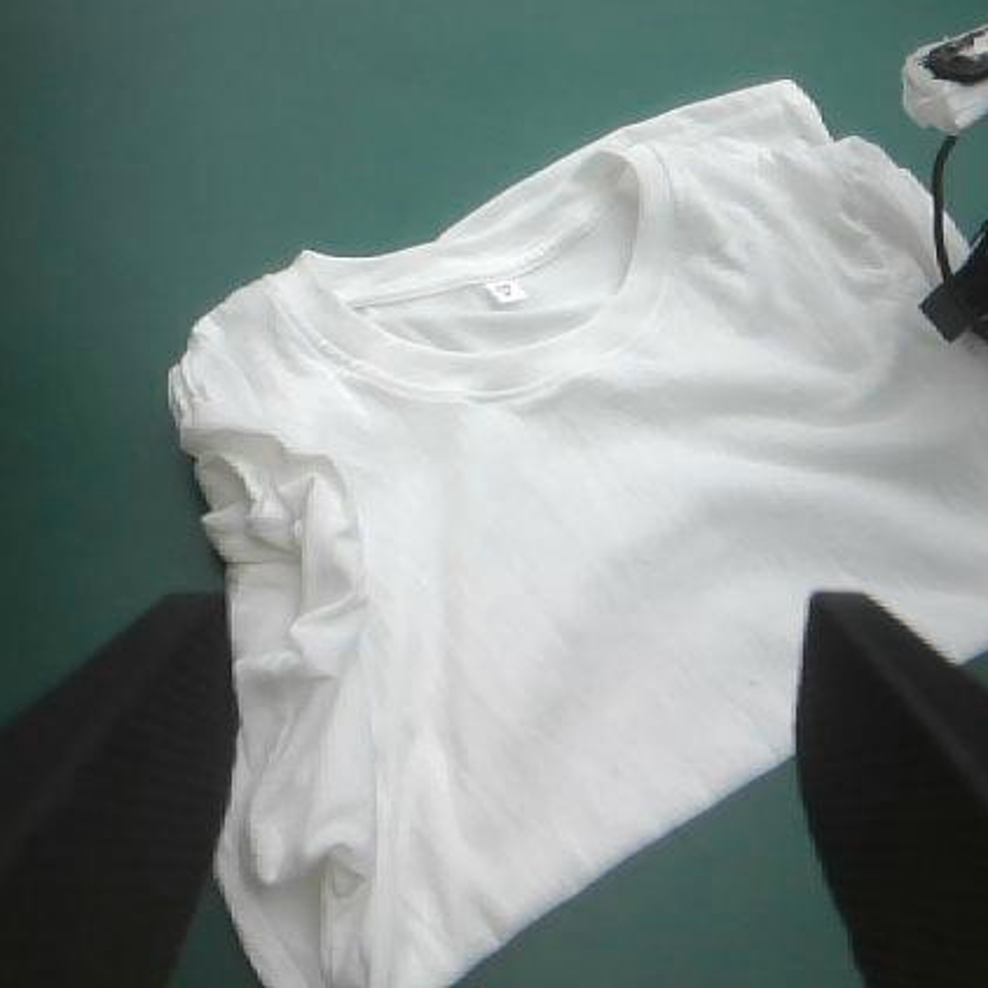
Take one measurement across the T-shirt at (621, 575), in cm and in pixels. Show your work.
Actual size ≈ 26.8 cm
Opposite edges: (429, 242), (742, 783)
Apparent size = √((742 - 429)² + (783 - 242)²) = 625 px
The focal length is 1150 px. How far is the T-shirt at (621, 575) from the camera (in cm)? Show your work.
Distance from the camera = focal length · actual size / apparent size = 1150 · 26.8 / 625 = 49.3 cm
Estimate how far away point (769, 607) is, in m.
0.48
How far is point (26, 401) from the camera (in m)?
0.48
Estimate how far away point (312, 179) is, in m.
0.56
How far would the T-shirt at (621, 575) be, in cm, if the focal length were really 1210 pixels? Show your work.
Distance from the camera = focal length · actual size / apparent size = 1210 · 26.8 / 625 = 51.9 cm
